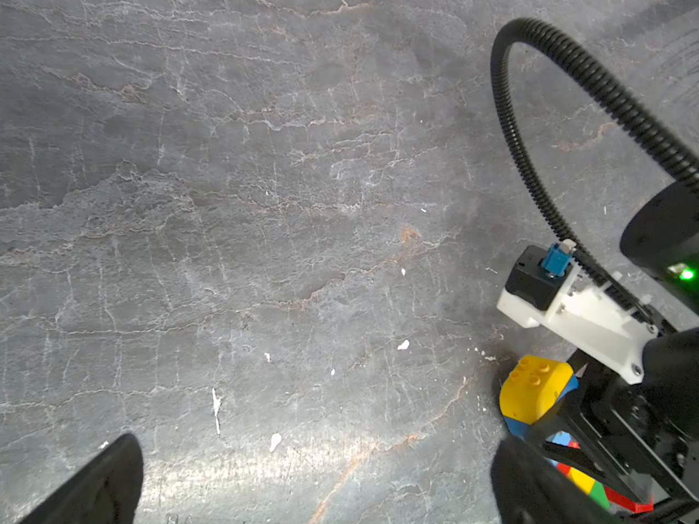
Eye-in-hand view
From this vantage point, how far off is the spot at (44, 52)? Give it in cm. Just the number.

17.8

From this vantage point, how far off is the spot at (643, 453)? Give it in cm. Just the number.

23.1

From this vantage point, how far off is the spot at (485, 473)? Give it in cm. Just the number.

33.4

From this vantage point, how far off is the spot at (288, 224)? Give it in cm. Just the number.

24.7

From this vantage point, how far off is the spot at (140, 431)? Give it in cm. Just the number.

19.9

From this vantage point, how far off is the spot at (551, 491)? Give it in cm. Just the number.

8.0

